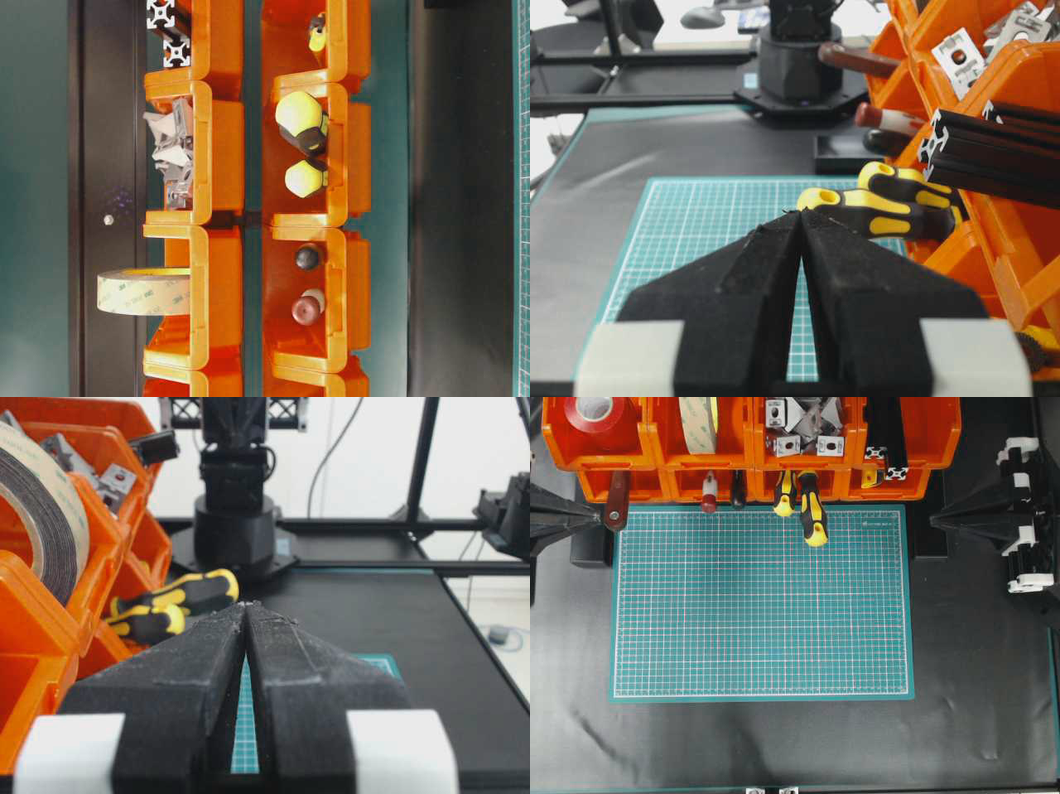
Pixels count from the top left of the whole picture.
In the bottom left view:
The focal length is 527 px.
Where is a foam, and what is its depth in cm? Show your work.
Position in the image: (46, 513)
Edges: (19, 516), (75, 492)
Size in pixels = sqrt((75 - 19)**2 + (516 - 492)**2) = 61 px
True size ~ 2.9 cm
Distance = focal length * true size / size in pixels = 527 * 2.9 / 61 = 25.1 cm
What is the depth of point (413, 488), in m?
0.92
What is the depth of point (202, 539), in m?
0.78
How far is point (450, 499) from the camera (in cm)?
200.4
